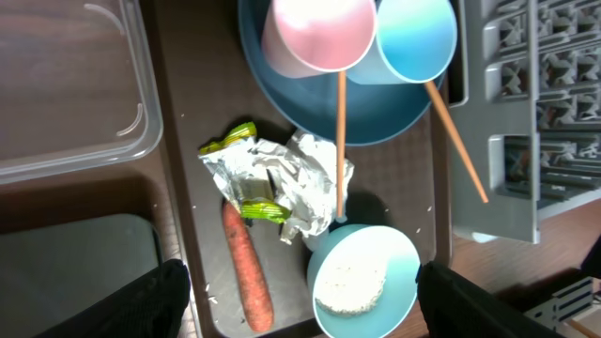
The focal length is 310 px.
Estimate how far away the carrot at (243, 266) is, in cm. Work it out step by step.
True span ≈ 2.2 cm
Edges: (235, 269), (259, 263)
Span in the image = √((259 − 235)² + (269 − 263)²) = 25 px
Distance from the camera = focal length × true span / span in the image = 310 × 2.2 / 25 = 27.3 cm
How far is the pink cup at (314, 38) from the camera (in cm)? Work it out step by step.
True span ≈ 8.2 cm
Edges: (262, 38), (373, 38)
Span in the image = 373 − 262 = 111 px
Distance from the camera = focal length × true span / span in the image = 310 × 8.2 / 111 = 22.9 cm
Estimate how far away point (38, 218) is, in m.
0.23
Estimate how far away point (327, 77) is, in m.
0.30
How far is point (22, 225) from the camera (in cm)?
23.1
